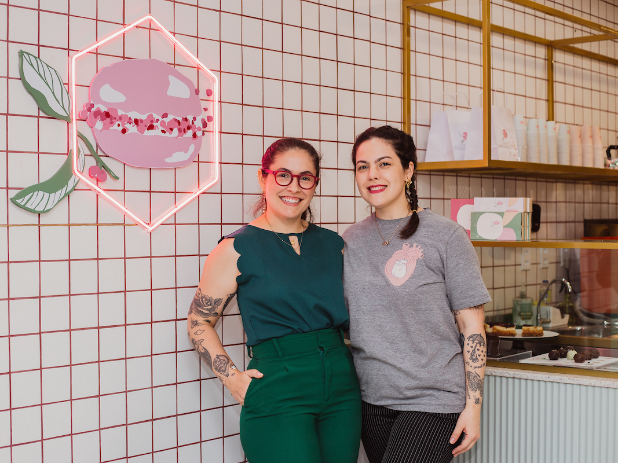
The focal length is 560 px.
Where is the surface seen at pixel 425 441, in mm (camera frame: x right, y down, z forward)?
(357, 645, 1724)

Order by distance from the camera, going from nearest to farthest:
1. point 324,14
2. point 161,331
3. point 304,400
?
1. point 304,400
2. point 161,331
3. point 324,14

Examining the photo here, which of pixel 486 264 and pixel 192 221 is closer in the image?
pixel 192 221

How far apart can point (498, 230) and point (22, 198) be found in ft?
6.76

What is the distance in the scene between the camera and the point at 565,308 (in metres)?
2.74

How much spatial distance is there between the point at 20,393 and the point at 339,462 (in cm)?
110

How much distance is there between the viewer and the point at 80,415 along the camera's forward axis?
2002 mm

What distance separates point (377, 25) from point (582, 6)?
80.0 inches

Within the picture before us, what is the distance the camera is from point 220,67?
2329 millimetres

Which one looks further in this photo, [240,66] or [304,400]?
[240,66]

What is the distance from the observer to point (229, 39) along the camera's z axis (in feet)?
7.71

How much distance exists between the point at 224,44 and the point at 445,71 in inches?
54.8

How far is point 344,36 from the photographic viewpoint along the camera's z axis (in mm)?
2726

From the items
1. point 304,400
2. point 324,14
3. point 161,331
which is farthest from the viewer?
point 324,14

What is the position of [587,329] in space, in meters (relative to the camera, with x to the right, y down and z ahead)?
(1.26, 0.45, 2.57)

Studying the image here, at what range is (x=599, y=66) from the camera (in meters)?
4.07

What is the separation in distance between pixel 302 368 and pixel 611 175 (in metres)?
2.69

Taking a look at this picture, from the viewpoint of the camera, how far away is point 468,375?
1806 mm

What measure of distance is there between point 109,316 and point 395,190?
114 cm

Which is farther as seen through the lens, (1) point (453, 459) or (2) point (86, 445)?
(1) point (453, 459)

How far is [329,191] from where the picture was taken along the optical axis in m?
2.70

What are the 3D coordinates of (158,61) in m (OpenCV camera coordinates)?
(-0.58, -0.66, 2.15)

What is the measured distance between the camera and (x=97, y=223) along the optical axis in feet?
6.68
